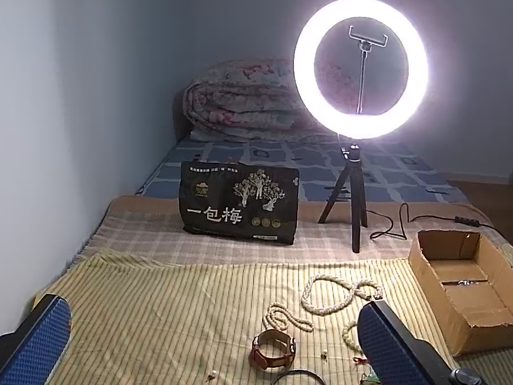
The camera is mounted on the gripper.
Question: Who is nearer to the camera, the cardboard box at (492, 309) or the black printed bag at (230, 200)? Use a full sentence.
Answer: Weighing the cardboard box at (492, 309) against the black printed bag at (230, 200) for camera distance, the nearer is the cardboard box.

Question: Depth to the tripod at (351, 169), please. Use a full sentence.
Answer: The tripod at (351, 169) sits 64.0 cm from the camera.

Question: The black printed bag at (230, 200) — how wide is it in reality? Use a full sentence.
Answer: In reality, the black printed bag at (230, 200) is 14.6 cm wide.

